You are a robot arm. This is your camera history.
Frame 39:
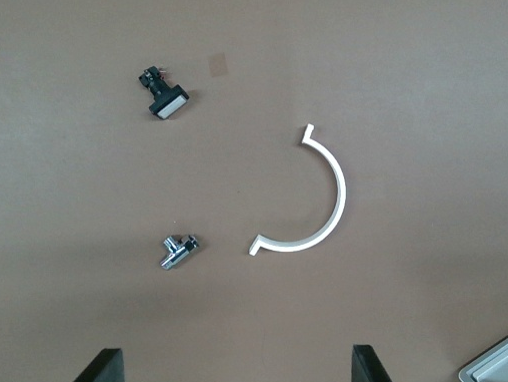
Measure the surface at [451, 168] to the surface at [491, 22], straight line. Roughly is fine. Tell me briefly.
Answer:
It comes to 20 cm.
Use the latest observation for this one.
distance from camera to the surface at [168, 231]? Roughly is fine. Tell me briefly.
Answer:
Roughly 55 cm.
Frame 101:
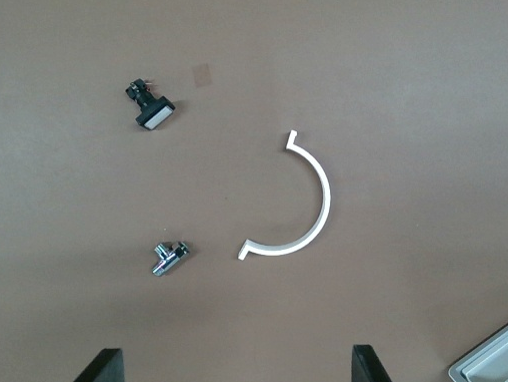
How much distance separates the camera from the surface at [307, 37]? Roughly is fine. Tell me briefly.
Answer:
Its depth is about 54 cm.
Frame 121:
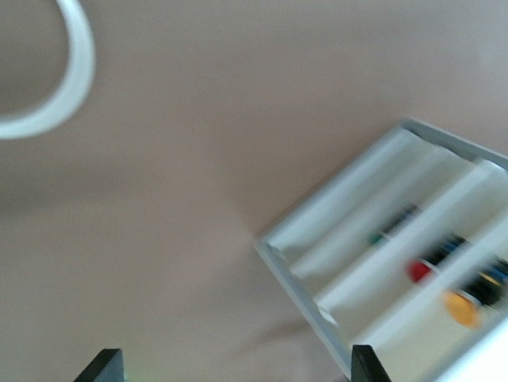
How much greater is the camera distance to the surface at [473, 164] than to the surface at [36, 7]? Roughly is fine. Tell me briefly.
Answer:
Something like 12 cm.
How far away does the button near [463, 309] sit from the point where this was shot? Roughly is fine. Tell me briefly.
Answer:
It's about 38 cm away.
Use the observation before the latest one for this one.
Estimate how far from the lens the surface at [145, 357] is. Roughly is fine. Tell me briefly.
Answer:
58 cm from the camera.
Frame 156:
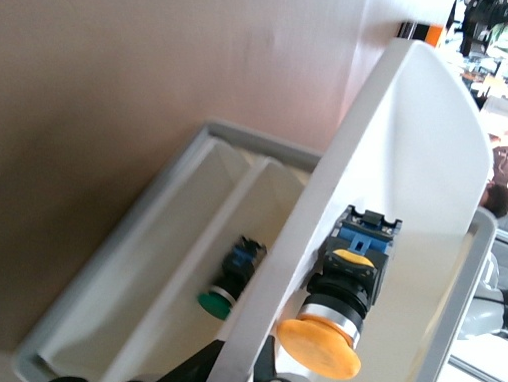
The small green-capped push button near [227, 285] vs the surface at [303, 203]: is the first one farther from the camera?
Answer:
yes
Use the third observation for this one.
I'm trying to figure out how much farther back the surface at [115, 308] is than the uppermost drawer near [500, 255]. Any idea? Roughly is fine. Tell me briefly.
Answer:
Around 12 cm, I think.
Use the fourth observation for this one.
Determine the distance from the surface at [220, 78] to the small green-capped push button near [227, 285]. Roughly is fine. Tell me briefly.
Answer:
Estimated: 21 cm.
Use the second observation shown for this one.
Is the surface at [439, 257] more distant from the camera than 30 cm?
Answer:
yes
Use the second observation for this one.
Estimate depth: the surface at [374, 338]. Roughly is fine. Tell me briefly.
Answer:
57 cm from the camera.
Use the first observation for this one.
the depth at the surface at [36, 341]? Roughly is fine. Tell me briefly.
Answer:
Around 57 cm.
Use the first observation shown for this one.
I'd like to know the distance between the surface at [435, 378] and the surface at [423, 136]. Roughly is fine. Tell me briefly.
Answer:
About 36 cm apart.
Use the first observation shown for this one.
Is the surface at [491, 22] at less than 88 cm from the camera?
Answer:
yes
